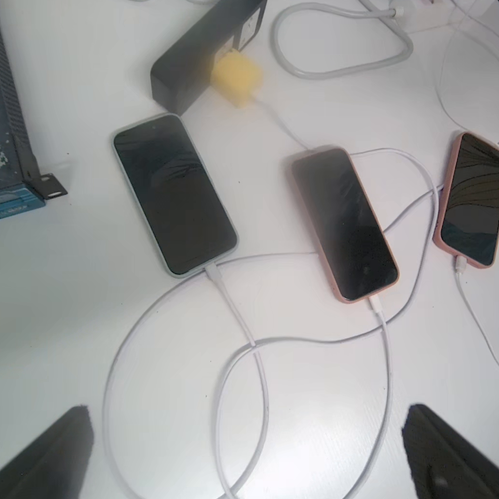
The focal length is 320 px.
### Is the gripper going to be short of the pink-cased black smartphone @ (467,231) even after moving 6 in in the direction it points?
Yes

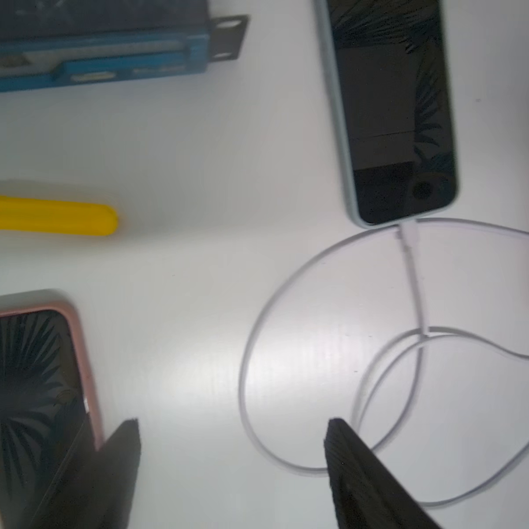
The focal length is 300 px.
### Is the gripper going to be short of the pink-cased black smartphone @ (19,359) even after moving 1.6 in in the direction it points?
Yes

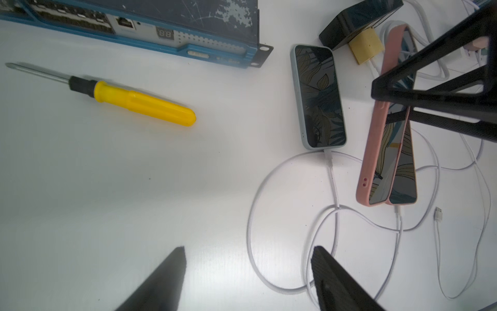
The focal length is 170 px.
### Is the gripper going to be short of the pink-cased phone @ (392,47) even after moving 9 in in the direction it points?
No

